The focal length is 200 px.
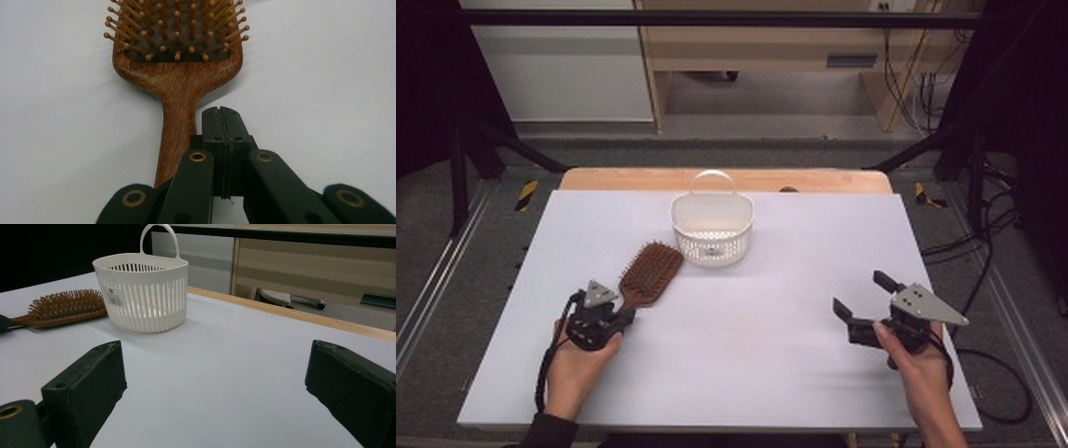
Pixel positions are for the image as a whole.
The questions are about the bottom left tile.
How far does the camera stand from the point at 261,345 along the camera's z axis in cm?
30.2

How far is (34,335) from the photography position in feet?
1.045

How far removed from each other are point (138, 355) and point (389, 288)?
1.393 meters

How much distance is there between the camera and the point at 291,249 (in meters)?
1.232

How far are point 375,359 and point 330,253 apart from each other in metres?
1.125

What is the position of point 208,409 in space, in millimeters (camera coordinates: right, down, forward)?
(11, 73, 202)

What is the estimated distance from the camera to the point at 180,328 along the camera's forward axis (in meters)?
0.346

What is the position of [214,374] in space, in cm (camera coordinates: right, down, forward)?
(2.0, 4.7, 24.6)

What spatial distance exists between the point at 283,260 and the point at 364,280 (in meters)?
0.452

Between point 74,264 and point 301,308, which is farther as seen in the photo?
point 301,308

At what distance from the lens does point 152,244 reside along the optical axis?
5.594 ft

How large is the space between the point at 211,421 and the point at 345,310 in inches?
84.20

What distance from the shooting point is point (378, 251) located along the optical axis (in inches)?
40.68

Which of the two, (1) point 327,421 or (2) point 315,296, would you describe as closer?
(1) point 327,421

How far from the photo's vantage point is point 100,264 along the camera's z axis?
0.343m

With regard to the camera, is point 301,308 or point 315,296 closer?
point 315,296

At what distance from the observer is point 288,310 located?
46.6 cm
